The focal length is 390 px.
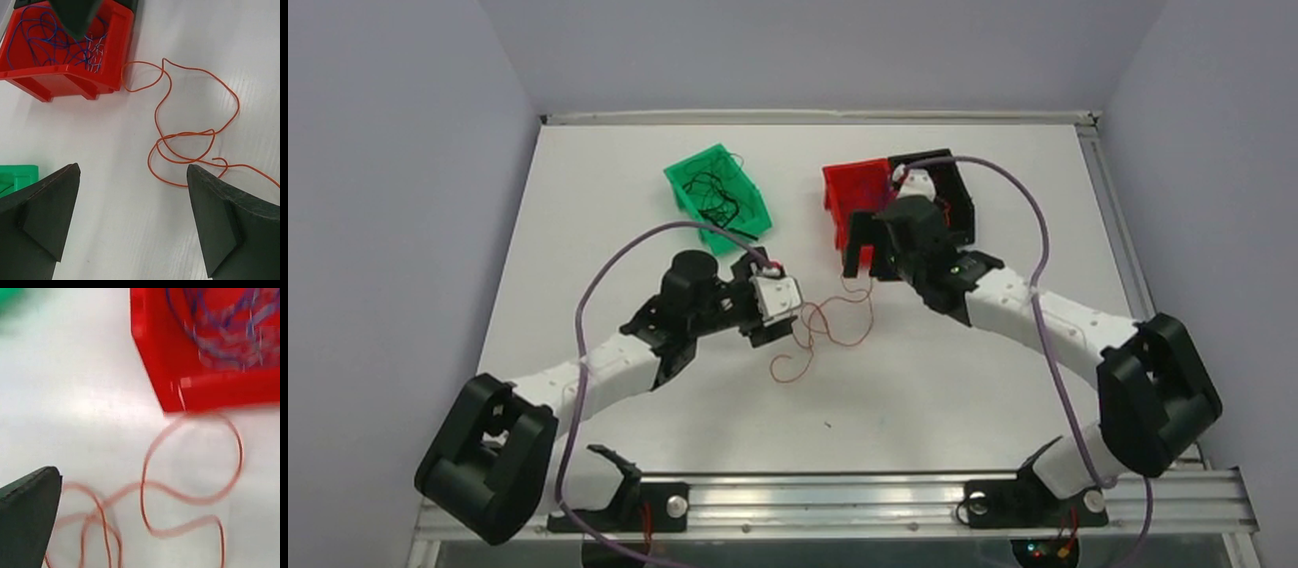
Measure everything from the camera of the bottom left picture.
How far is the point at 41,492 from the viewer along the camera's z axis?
13.4 centimetres

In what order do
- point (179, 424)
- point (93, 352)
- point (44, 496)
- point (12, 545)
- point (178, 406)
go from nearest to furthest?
point (12, 545)
point (44, 496)
point (178, 406)
point (179, 424)
point (93, 352)

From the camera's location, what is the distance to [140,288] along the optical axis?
0.664 feet

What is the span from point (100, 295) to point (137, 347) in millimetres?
105

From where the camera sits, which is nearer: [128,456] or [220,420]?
[220,420]

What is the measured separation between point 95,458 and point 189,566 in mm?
102

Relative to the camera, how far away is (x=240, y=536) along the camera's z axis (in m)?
0.253

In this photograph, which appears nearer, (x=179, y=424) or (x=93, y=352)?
(x=179, y=424)

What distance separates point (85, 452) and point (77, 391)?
0.151 ft

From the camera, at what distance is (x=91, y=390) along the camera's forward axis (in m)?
0.293

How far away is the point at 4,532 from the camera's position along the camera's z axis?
10.7 cm

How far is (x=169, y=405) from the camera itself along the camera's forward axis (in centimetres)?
24.1

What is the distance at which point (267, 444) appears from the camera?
24.8cm

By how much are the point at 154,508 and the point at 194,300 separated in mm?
147

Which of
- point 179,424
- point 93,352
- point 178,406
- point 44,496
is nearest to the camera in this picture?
point 44,496

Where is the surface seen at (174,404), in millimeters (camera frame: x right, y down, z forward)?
(22, -15, 240)

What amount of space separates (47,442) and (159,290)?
14.8cm

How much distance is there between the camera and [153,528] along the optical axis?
10.76 inches

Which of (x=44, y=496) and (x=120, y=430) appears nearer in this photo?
(x=44, y=496)

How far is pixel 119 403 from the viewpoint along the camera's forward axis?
285 mm

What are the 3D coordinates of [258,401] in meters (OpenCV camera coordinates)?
(0.071, -0.016, 0.225)

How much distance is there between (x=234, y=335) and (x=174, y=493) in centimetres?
11.5

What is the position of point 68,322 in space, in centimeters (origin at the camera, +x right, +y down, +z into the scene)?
(-5.4, -8.1, 30.2)
